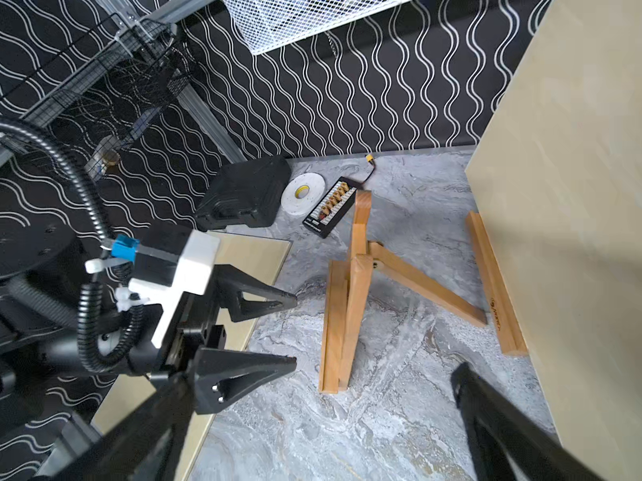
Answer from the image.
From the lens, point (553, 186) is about 25.9 cm away.
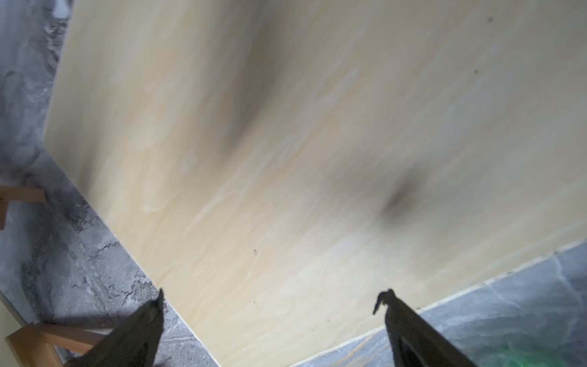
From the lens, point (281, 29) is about 12.7 cm away.
